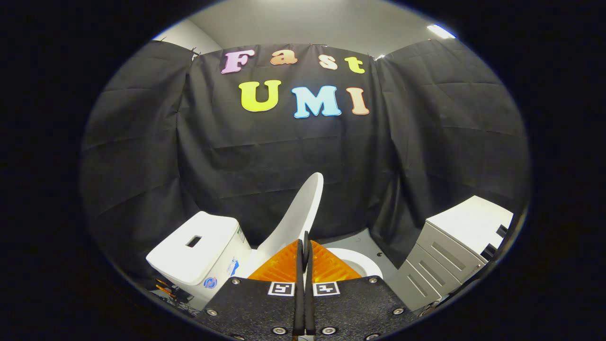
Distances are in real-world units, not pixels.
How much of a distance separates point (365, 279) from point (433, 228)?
51.1 centimetres

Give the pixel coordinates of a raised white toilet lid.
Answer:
(299, 215)

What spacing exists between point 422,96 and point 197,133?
66.33 inches

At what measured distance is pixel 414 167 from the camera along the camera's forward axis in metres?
0.903

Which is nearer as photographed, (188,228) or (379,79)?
(188,228)

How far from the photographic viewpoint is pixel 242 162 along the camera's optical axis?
3.347 feet

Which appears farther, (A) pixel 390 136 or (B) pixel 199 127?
(A) pixel 390 136

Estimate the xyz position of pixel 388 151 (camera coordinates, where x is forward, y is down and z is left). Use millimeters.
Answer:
(1117, -230, -653)

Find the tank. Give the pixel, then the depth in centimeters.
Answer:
(199,251), 28.4 centimeters

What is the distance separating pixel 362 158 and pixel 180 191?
1425 millimetres

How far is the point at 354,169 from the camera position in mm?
1203

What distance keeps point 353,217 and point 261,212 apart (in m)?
0.781

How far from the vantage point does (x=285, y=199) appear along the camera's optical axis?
112.7 centimetres

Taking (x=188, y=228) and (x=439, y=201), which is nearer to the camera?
(x=188, y=228)

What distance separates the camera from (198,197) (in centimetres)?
96.2

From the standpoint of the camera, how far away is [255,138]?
39.98 inches

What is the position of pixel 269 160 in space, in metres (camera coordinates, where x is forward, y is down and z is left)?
(1.057, -0.132, 0.267)

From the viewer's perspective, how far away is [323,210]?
1204 millimetres

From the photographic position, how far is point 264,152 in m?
1.044
